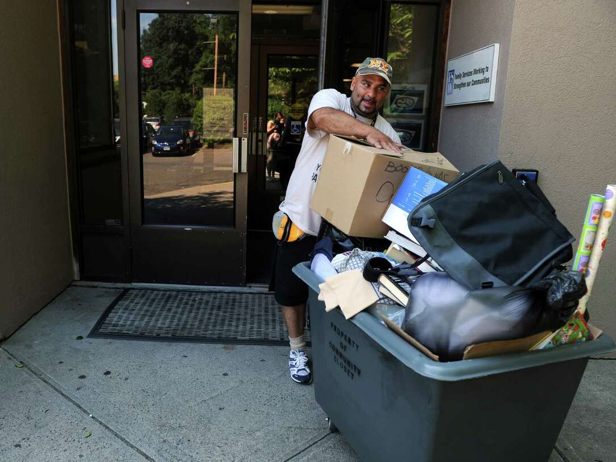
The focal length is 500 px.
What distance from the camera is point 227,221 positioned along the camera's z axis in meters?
4.35

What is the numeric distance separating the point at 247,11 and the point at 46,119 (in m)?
1.77

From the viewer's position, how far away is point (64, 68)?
4.04 meters

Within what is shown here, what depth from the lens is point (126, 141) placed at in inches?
163

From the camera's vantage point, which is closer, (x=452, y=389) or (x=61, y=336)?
(x=452, y=389)

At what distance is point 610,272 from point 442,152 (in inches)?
53.6

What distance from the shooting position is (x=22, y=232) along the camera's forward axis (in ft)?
11.6

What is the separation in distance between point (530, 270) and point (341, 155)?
3.33 ft

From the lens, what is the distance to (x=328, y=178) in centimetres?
242

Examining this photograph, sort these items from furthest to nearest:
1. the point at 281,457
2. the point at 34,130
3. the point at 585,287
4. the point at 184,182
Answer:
the point at 184,182
the point at 34,130
the point at 281,457
the point at 585,287

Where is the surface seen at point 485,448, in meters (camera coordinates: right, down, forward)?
(0.61, 0.74, 1.74)

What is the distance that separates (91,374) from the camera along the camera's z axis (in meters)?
2.99

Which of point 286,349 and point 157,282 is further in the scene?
point 157,282

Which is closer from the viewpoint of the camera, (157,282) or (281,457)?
(281,457)

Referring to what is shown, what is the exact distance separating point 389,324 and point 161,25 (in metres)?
3.36

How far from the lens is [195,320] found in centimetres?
377

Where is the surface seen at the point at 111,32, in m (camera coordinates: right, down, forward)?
(-1.59, -1.60, 4.02)

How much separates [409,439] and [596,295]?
2.24 m

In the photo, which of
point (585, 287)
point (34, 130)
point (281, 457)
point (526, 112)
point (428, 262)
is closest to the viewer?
point (585, 287)

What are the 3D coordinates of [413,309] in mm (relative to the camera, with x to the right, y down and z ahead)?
(342, 253, 1635)

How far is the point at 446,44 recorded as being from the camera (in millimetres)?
3772

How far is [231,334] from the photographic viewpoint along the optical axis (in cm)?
359

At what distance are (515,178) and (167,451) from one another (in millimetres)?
1967
